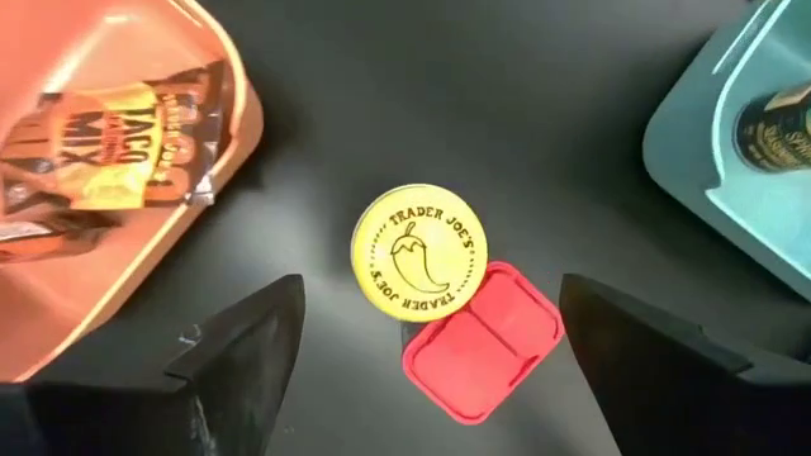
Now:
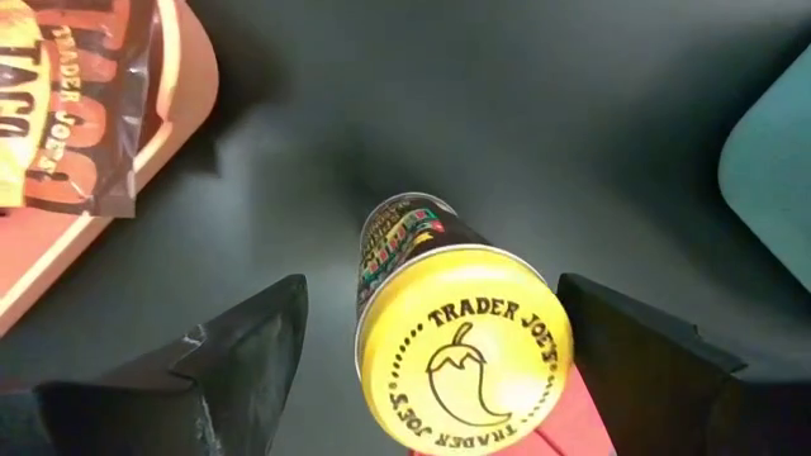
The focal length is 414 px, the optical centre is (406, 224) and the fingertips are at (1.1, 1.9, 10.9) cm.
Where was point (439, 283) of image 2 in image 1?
[394, 199]
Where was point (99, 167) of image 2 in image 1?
[190, 175]
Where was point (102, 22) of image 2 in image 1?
[192, 89]
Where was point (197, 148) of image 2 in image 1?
[247, 176]
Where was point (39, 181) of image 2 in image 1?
[155, 188]
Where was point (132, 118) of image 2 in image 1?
[211, 143]
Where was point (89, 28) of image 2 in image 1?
[185, 93]
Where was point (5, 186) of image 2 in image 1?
[132, 195]
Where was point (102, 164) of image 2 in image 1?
[192, 173]
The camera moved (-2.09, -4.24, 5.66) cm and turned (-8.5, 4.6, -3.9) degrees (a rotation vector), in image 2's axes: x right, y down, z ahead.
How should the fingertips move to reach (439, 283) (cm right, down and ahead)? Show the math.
Same point in image 1: (394, 199)
Lens distortion: small
With the camera's turn undone = (394, 199) rotated by (8.5, -4.6, 3.9) degrees = (364, 134)
Shift in y = 134 − 283 = -149 px
Pixels from centre = 134 − 224 = -90 px
Depth = (focal length × move down − pixels from centre × move ahead) / shift = (414 × (-4.24) − (-90) × 5.66) / (-149) = (-1755.36 − (-509.4)) / (-149) = -1245.96 / (-149) = 8.4 cm
Right of the camera = (x − centre x) × depth / focal length = (439 − 406) × 8.4 / 414 = 0.7 cm
Down from the camera = (y − centre y) × depth / focal length = (283 − 224) × 8.4 / 414 = 1.2 cm
From the fingertips = (right, down, depth) − fingertips = (0.7, 1.2, 8.4) − (1.1, 1.9, 10.9) = (-0.4, -0.7, -2.5) cm
Is that point where the fingertips would close? maybe
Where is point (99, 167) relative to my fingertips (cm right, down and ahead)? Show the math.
Same point in image 1: (190, 175)
Lens distortion: small
With the camera's turn undone = (190, 175) rotated by (8.5, -4.6, 3.9) degrees = (144, 90)
Shift in y = 90 − 167 = -77 px
Pixels from centre = 90 − 224 = -134 px
Depth = (focal length × move down − pixels from centre × move ahead) / shift = (414 × (-4.24) − (-134) × 5.66) / (-77) = (-1755.36 − (-758.44)) / (-77) = -996.92 / (-77) = 12.9 cm
Right of the camera ≈ -9.7 cm
Down from the camera ≈ -1.8 cm
From the fingertips = (right, down, depth) − fingertips = (-9.7, -1.8, 12.9) − (1.1, 1.9, 10.9) = (-10.8, -3.7, 2.0) cm
Is that point where the fingertips would close? no
